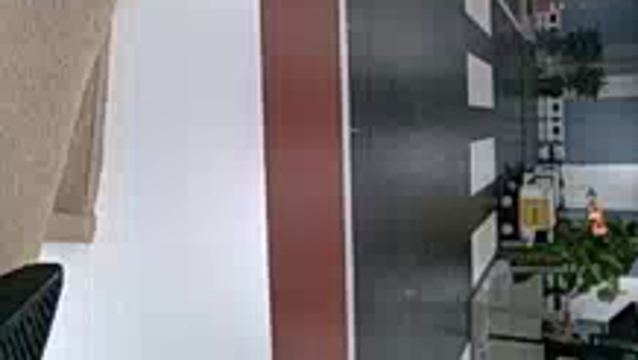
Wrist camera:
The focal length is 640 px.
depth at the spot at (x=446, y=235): 5.43 m.
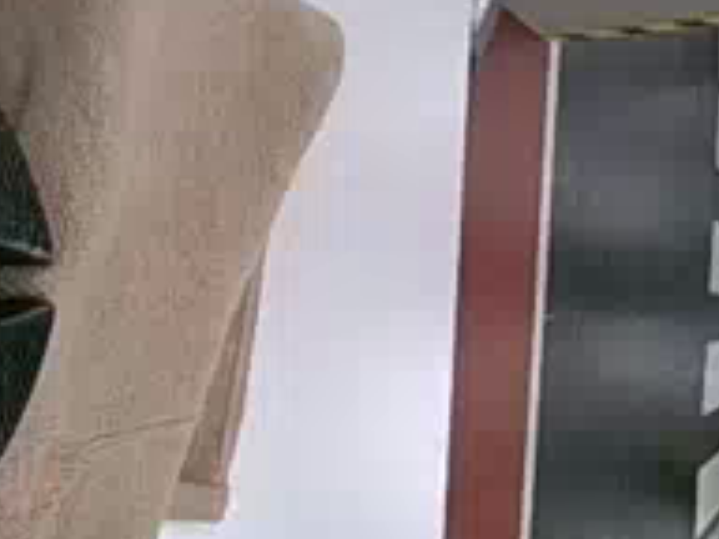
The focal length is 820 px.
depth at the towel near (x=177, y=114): 0.28 m.
